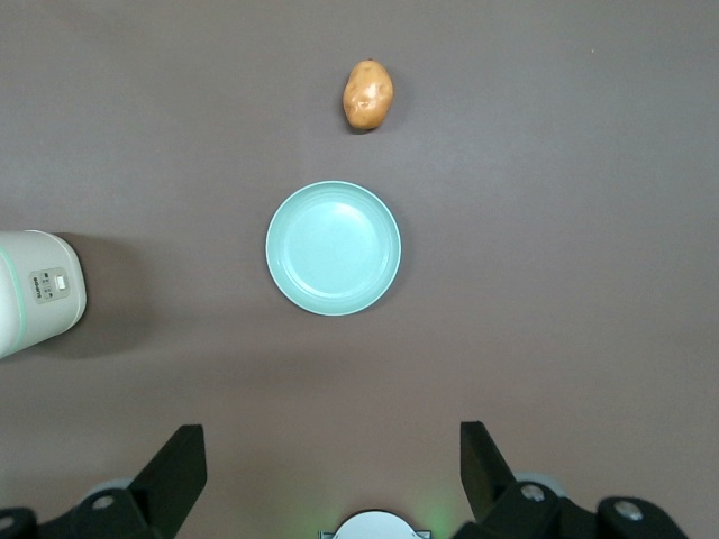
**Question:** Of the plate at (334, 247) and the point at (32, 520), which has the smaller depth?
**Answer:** the point at (32, 520)

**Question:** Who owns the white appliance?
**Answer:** The photo can't tell me that.

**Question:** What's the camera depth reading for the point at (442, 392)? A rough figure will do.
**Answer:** approximately 69 cm

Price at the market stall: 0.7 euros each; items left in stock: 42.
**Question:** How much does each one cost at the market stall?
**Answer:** Each one costs 0.7 euros.

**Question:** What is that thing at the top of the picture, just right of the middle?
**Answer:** A potato.

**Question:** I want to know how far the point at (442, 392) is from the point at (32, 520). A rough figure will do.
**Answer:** approximately 64 cm

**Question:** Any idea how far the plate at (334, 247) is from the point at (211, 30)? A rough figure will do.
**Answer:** approximately 36 cm

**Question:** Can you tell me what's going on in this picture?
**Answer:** A robot's dark gripper fingers reach in from the bottom over a grey surface holding a turquoise plate, a potato and part of a white appliance with a small control panel.

